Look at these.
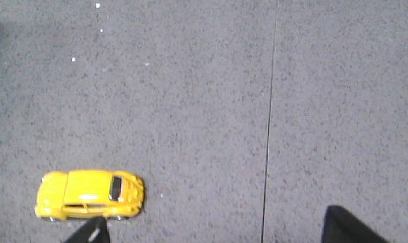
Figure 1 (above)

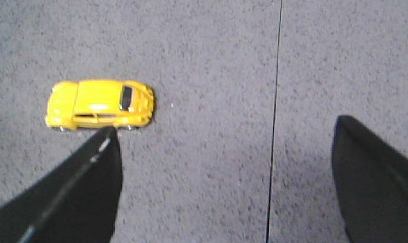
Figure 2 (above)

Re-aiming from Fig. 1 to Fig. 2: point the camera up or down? down
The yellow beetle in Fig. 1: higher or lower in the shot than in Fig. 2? lower
